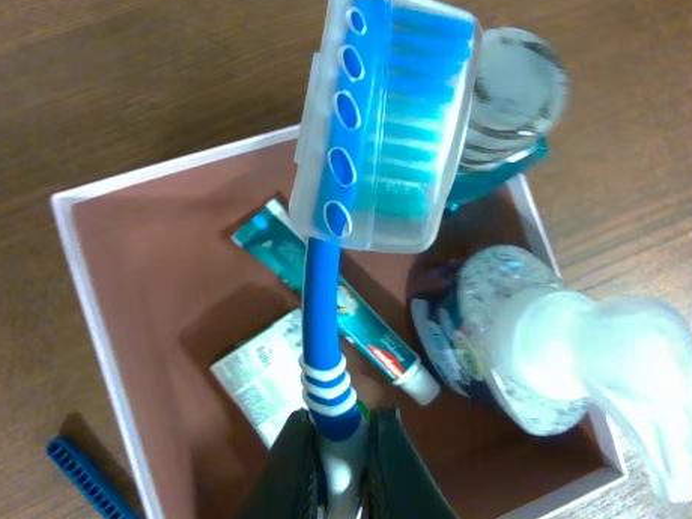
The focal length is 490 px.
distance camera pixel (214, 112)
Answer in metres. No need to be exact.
0.30 m
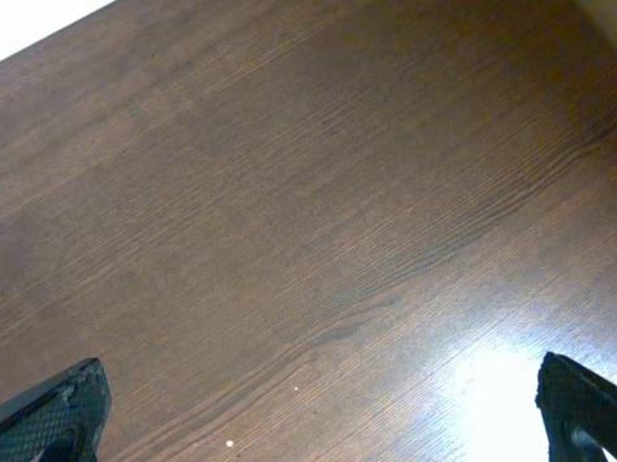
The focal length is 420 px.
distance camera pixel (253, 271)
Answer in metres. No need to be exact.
0.40 m
